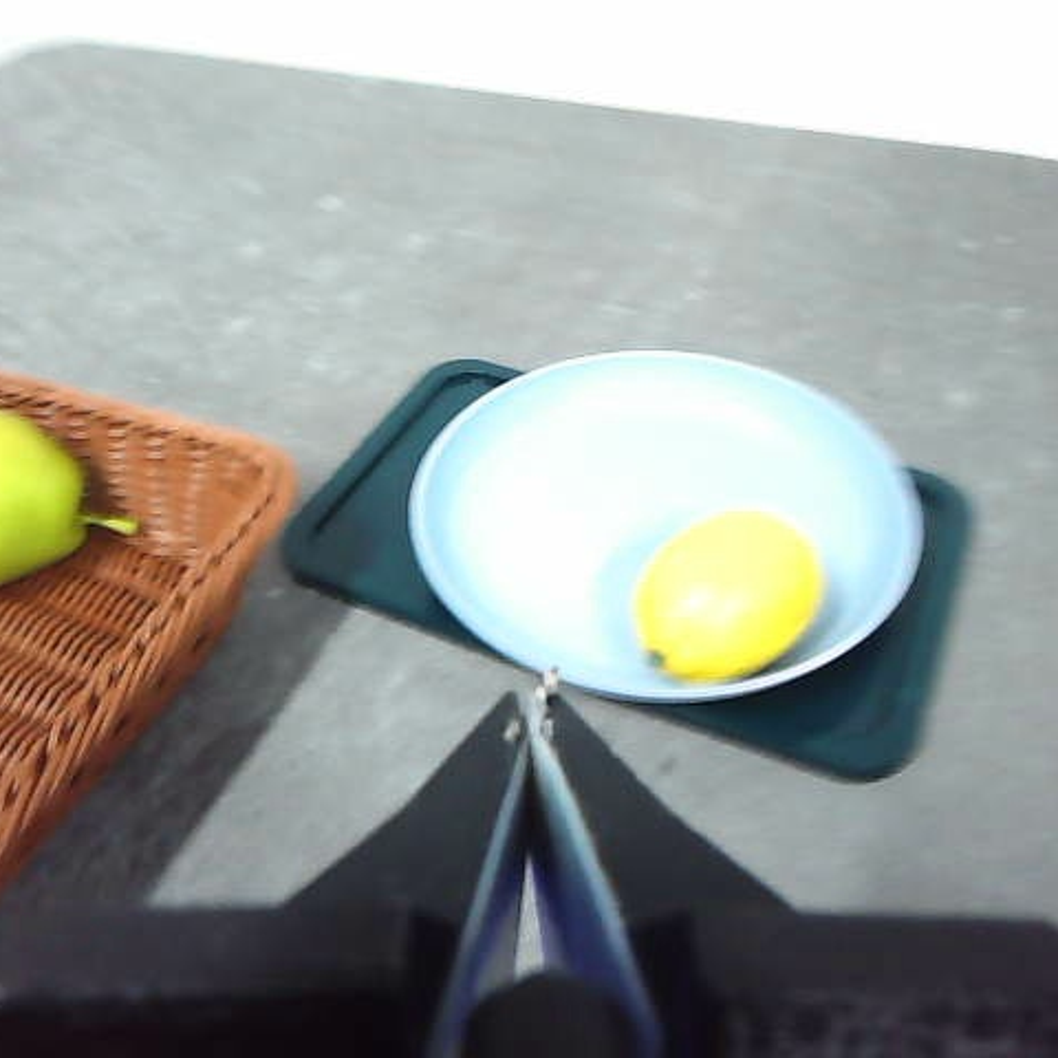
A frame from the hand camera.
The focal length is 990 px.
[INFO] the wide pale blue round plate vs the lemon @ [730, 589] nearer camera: the lemon
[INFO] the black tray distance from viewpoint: 350mm
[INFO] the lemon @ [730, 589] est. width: 69mm
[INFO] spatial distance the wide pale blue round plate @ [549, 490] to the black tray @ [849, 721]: 158mm
